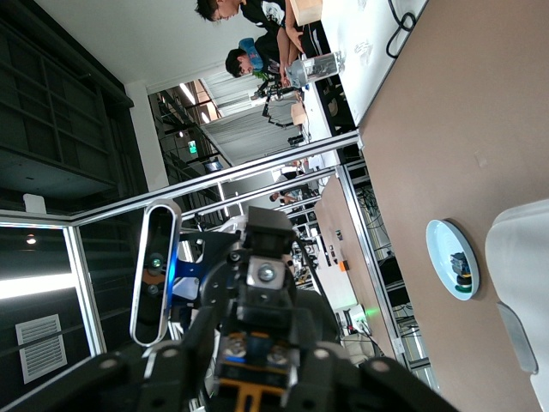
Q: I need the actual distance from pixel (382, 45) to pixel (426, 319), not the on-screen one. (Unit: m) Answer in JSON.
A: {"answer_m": 0.831}
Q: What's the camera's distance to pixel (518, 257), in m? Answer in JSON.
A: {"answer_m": 0.269}
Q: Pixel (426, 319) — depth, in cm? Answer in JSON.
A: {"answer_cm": 106.2}
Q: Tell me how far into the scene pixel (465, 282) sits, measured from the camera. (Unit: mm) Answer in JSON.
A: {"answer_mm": 670}
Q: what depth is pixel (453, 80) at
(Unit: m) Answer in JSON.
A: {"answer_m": 0.559}
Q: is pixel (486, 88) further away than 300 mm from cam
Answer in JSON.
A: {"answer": true}
